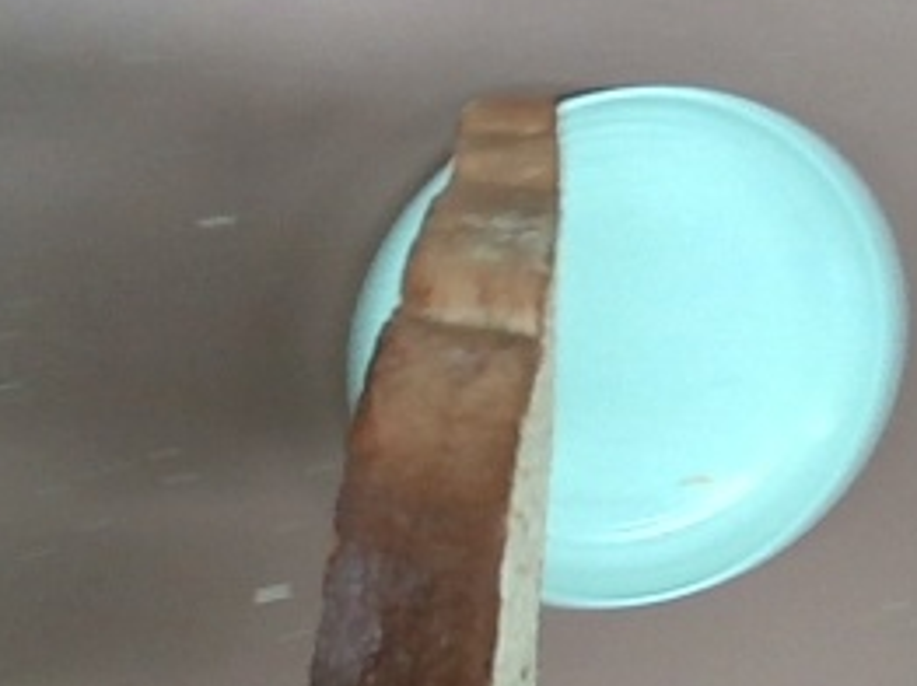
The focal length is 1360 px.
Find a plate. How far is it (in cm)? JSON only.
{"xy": [726, 362], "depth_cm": 51.5}
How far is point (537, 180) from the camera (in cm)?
16.8
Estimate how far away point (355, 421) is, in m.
0.15
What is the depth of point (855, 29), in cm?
49.2
